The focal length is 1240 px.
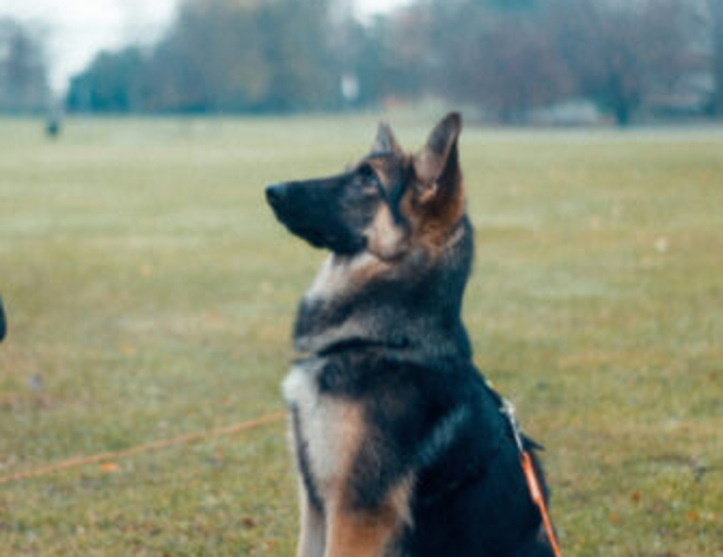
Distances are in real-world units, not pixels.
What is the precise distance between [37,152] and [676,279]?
39135mm

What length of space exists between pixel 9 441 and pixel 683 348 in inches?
205

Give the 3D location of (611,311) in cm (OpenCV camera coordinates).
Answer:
(225, 31, 1143)

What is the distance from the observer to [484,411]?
3.66m

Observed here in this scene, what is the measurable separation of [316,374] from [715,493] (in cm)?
299

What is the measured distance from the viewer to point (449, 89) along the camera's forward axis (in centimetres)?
8100

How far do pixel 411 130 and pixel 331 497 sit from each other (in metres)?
59.0

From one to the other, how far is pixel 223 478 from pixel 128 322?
5.27 metres

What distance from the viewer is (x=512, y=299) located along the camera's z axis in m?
12.4

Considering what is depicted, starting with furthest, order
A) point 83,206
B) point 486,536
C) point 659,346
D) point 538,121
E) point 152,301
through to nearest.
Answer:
point 538,121, point 83,206, point 152,301, point 659,346, point 486,536

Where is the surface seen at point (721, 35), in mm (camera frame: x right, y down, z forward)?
(15597, -10534, 55919)

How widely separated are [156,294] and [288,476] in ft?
22.9

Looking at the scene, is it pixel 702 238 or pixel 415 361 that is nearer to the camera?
pixel 415 361

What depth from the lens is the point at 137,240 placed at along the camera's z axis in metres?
17.9

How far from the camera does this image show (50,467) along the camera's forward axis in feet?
21.2

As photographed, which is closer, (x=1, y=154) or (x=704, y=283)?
(x=704, y=283)

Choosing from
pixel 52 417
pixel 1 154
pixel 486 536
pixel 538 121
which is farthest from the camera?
pixel 538 121

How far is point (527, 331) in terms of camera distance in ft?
34.5

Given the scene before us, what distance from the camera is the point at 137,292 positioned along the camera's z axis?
42.9 feet

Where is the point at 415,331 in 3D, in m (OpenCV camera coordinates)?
(0.16, 0.15, 3.63)

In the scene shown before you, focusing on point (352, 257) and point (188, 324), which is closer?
point (352, 257)

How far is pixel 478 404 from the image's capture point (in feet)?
12.0

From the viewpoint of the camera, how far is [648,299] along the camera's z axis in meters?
12.1
